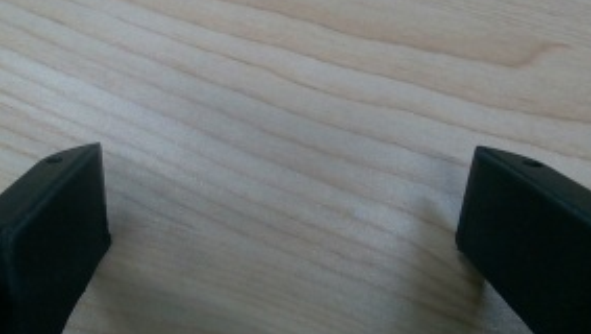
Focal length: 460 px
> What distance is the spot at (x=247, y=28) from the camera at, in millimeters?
around 132 mm
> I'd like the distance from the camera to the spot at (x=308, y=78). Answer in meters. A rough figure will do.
around 0.13 m
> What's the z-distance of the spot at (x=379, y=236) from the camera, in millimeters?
around 114 mm
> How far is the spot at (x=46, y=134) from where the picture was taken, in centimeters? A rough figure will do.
around 11 cm
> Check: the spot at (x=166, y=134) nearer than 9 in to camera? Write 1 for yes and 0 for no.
1
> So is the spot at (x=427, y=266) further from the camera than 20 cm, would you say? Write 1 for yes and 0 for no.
0
